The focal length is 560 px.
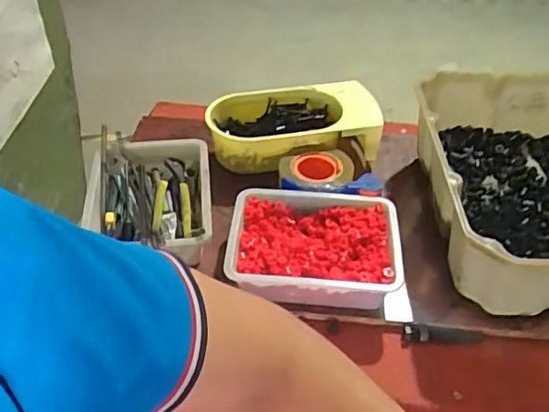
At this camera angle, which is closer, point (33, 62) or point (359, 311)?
point (359, 311)

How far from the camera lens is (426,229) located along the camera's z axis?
0.928m

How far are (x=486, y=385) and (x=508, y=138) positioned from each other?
488 millimetres

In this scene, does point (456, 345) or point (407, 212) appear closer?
point (456, 345)

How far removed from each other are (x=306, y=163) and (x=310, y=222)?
0.362 ft

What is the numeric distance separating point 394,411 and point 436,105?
73.9cm

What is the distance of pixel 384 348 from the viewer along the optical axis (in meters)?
0.740

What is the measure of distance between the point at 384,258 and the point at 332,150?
230mm

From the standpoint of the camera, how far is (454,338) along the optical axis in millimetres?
741

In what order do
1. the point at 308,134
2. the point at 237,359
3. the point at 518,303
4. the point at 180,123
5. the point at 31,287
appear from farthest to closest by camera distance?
the point at 180,123
the point at 308,134
the point at 518,303
the point at 237,359
the point at 31,287

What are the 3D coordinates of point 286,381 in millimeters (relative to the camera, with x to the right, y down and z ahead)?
(7, 97, 307)

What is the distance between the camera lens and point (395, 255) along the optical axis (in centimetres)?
75.7

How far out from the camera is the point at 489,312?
75.8cm

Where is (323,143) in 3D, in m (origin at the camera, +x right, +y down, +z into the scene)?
(0.080, -0.103, 0.924)

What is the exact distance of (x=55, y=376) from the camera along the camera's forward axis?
8.30 inches

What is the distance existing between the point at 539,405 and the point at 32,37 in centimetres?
96.2

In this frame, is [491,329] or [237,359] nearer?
[237,359]

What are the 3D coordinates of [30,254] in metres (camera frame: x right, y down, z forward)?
(-0.090, 0.018, 0.206)

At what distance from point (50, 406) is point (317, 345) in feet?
0.494

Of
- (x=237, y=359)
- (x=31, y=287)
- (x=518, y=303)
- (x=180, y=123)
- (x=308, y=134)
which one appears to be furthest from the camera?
(x=180, y=123)

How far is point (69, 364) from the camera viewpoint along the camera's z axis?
0.212 meters

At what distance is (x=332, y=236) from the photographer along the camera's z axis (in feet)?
2.624

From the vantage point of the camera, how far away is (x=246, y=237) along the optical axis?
78.9 cm
